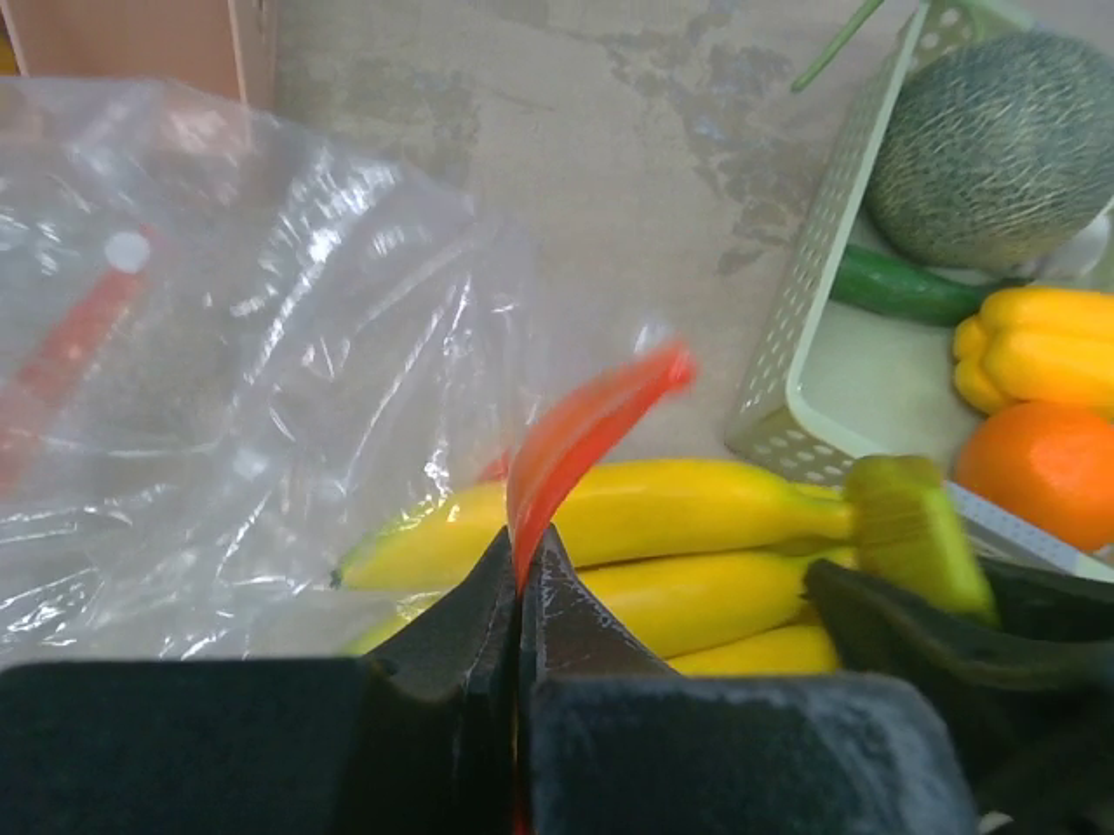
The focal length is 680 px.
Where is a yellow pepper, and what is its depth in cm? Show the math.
Position in the image: (1038, 343)
Edge pixels: (1033, 287), (1033, 399)
Apparent size = 399 - 287 = 112 px
Physical size ≈ 5.8 cm
Distance = focal length * physical size / apparent size = 680 * 5.8 / 112 = 35.2 cm
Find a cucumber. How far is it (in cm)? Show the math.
Position in the image: (883, 286)
Edge pixels: (920, 322), (930, 272)
Apparent size = sqrt((930 - 920)^2 + (322 - 272)^2) = 51 px
Physical size ≈ 2.7 cm
Distance = focal length * physical size / apparent size = 680 * 2.7 / 51 = 36.0 cm
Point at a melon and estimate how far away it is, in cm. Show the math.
Position in the image: (993, 173)
Edge pixels: (989, 40), (989, 270)
Apparent size = 270 - 40 = 230 px
Physical size ≈ 10.8 cm
Distance = focal length * physical size / apparent size = 680 * 10.8 / 230 = 31.9 cm
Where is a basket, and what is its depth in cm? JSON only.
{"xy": [794, 425], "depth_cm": 27.4}
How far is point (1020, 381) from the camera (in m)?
0.340
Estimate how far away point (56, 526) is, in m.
0.267
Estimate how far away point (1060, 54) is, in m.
0.304
